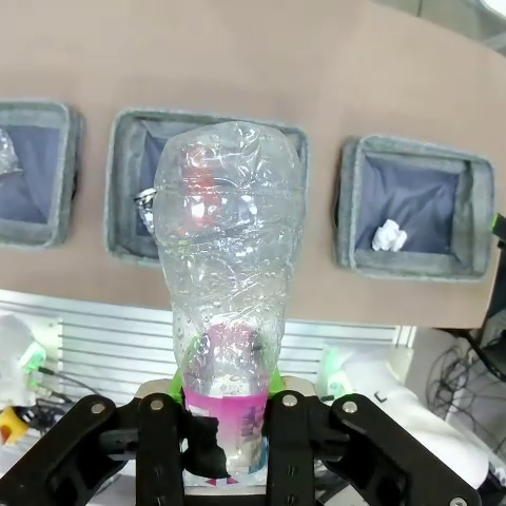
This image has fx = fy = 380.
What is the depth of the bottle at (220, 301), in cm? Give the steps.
Real span ≈ 8.5 cm
Opposite edges: (212, 416), (235, 121)
Apparent span = √((235 - 212)² + (416 - 121)²) = 296 px
Distance = focal length × real span / apparent span = 380 × 8.5 / 296 = 10.9 cm
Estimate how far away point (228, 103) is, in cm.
57.7
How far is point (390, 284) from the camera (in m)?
0.642
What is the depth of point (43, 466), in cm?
7.9
